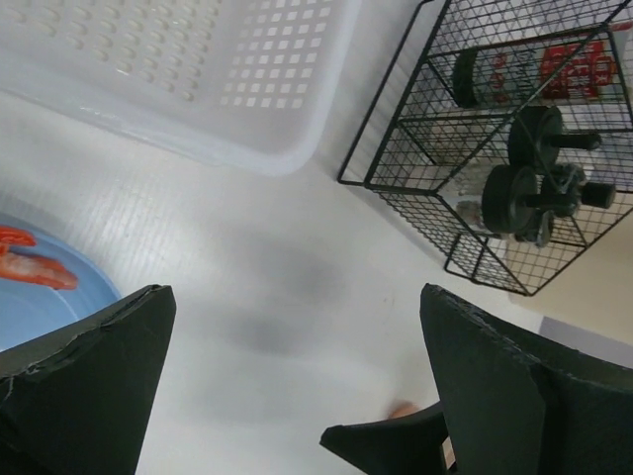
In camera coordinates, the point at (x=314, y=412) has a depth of 18.6 inches.
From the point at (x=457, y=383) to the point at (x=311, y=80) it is 8.6 inches.
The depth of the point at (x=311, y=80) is 10.9 inches.
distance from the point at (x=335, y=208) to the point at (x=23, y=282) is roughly 11.0 inches
